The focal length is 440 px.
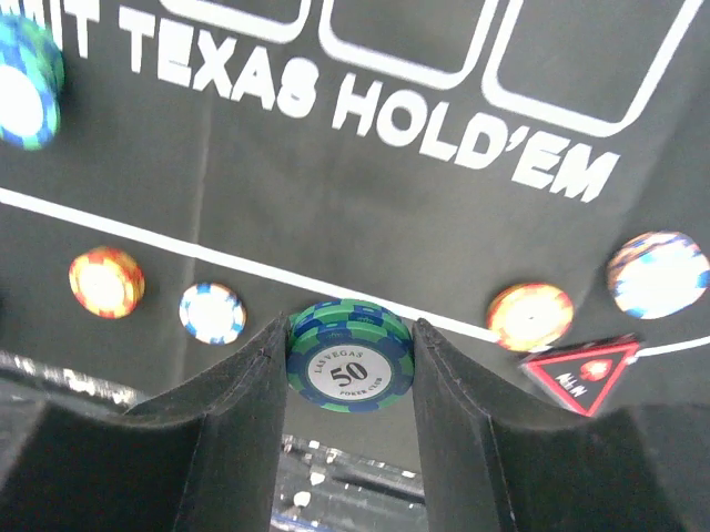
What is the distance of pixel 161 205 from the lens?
0.813 ft

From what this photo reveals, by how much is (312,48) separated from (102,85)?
0.112 meters

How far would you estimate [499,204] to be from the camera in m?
0.225

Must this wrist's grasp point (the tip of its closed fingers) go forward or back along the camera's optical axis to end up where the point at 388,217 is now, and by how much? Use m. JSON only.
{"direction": "forward", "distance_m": 0.086}

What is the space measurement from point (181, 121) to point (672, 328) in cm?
29.3

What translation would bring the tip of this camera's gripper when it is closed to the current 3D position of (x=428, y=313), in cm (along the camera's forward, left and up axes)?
(11.0, -4.5, -0.6)

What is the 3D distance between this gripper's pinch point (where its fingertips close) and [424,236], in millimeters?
104

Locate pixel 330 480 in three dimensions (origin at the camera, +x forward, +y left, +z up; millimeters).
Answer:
(348, 21, -169)

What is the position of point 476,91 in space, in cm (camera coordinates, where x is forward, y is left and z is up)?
(20.2, -5.6, 8.4)

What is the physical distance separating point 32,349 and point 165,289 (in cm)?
12.9

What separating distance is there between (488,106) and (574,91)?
0.038m

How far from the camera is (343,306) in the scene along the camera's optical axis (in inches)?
5.00

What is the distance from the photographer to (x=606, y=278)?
236mm

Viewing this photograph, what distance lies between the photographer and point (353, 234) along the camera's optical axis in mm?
242

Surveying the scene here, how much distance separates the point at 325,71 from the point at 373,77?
23 millimetres

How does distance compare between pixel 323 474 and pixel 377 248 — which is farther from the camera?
pixel 323 474

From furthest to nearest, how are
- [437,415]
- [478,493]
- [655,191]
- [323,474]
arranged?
1. [323,474]
2. [655,191]
3. [437,415]
4. [478,493]

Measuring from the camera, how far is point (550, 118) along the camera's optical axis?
20.3 cm

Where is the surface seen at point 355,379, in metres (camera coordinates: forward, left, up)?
(0.133, 0.000, -0.033)

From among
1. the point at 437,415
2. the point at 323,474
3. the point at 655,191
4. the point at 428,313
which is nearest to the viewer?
the point at 437,415

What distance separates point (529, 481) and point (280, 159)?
203 millimetres

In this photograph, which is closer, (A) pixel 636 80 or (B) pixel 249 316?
(A) pixel 636 80

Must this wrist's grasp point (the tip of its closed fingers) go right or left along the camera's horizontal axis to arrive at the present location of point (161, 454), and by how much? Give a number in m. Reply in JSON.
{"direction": "left", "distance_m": 0.020}

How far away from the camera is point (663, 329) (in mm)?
246

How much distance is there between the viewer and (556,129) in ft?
0.674

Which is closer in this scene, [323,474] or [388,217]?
[388,217]

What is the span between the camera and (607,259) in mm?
231
